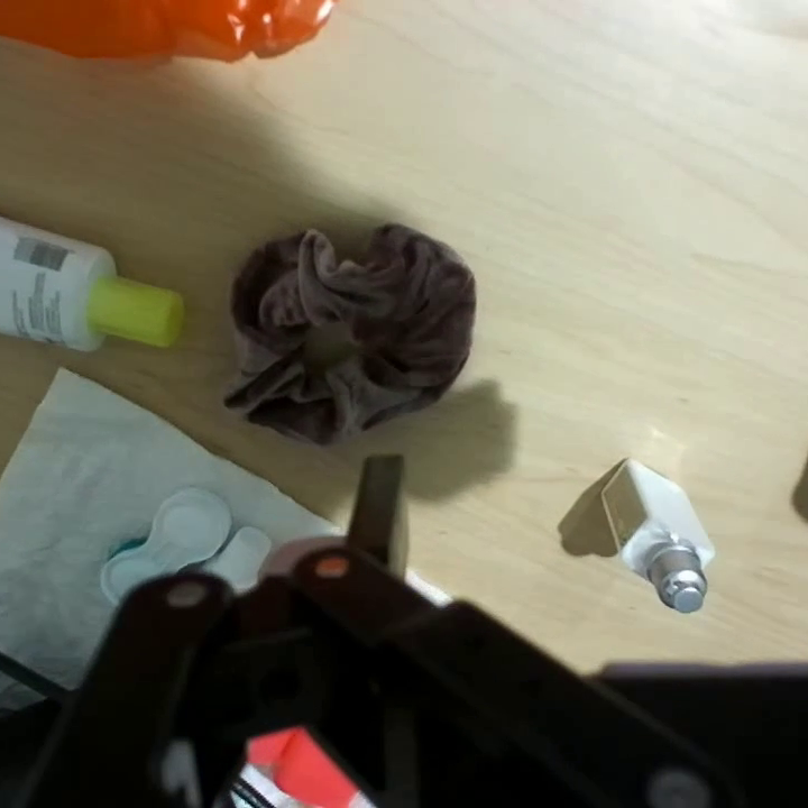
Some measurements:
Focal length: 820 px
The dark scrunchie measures 8.8 centimetres across.
